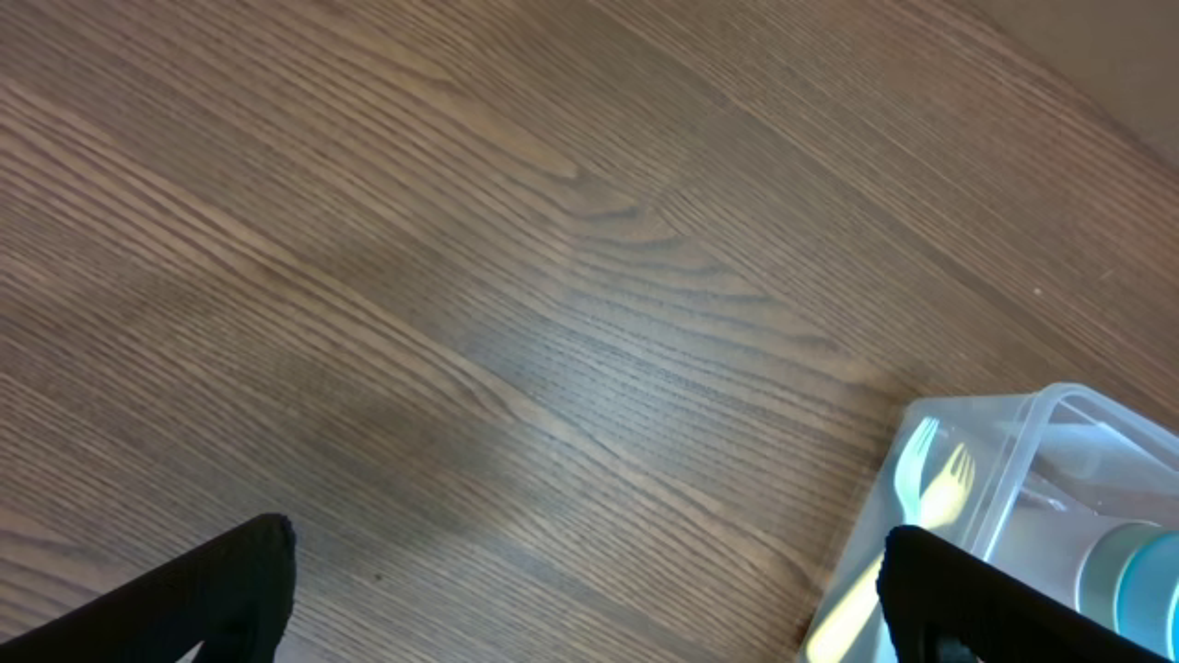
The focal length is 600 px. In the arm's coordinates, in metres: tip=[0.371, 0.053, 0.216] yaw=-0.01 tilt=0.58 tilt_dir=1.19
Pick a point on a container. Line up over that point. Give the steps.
Container: at (1074, 459)
Where the gripper would land: (488, 432)
Gap right in the picture ~ 0.333 m
Gap up in the picture ~ -0.016 m
Picture right, in the arm's axes = (cos(yaw), sin(yaw)) = (cos(-0.01), sin(-0.01)) = (1.000, -0.010)
Picture up, in the arm's axes = (-sin(yaw), cos(yaw)) = (0.010, 1.000)
Move = gap right * picture right + gap up * picture up = 0.333 * (1.000, -0.010) + (-0.016) * (0.010, 1.000) = (0.333, -0.019) m
Target = tip + move = (0.371, 0.053) + (0.333, -0.019) = (0.704, 0.034) m
Distance to move = sqrt(0.333**2 + (-0.019)**2) = 0.334 m
Lined up to begin with (within 0.02 m)? 0.334 >= 0.02, so no
